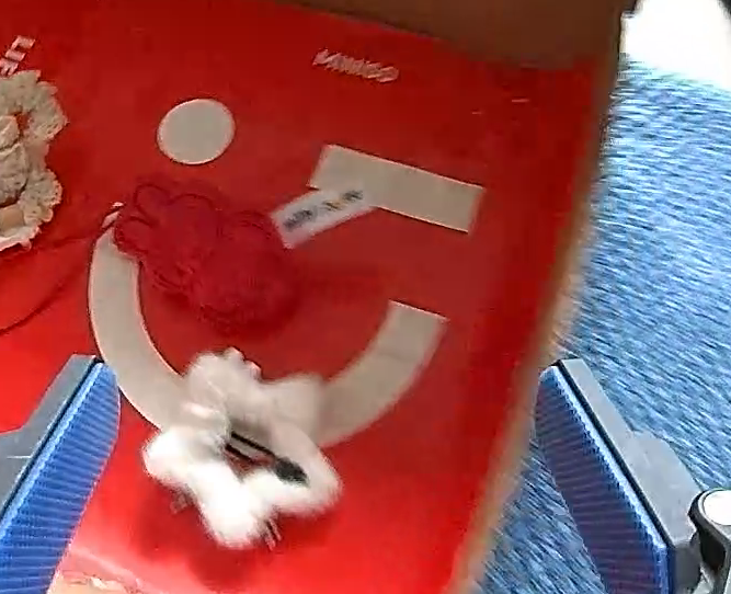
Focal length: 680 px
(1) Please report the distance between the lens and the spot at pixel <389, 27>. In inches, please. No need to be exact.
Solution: 11 inches
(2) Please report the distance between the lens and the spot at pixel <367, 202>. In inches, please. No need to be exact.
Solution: 11 inches
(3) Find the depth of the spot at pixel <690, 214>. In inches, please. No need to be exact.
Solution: 10 inches
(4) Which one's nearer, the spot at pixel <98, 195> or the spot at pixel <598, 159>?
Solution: the spot at pixel <598, 159>
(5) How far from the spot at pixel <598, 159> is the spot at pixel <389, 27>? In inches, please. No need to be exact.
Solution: 6 inches
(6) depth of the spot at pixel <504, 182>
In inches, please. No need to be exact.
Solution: 10 inches
